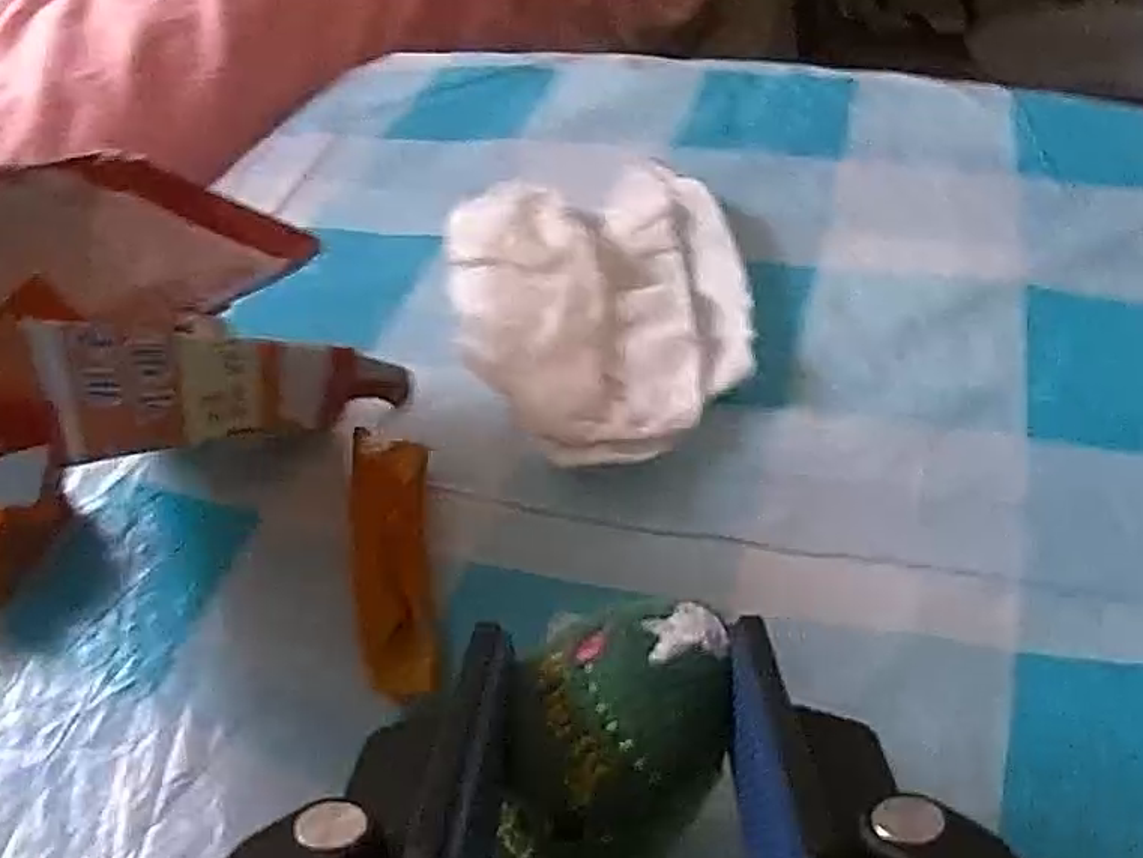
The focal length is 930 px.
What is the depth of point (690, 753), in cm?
11.0
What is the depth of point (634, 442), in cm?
20.3
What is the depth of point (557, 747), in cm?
10.8
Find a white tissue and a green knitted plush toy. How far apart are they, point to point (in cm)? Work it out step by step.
White tissue: pixel (615, 322), depth ≈ 23.0 cm
Green knitted plush toy: pixel (622, 708), depth ≈ 11.0 cm
Difference across the image ≈ 6.0 cm
Depth difference = 23.0 - 11.0 = 12.0 cm
Straight-line distance = √(difference across the image² + depth difference²) = √(6.0² + 12.0²) = 13.4 cm
